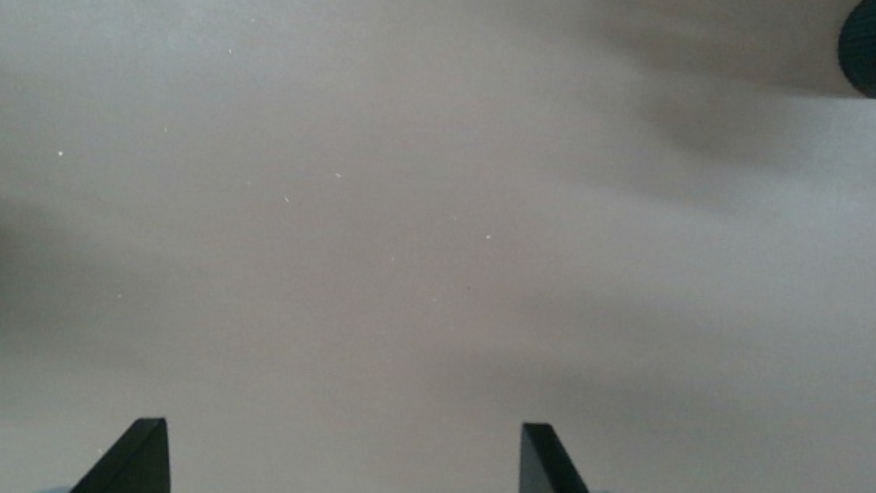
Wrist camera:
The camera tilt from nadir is 12°.
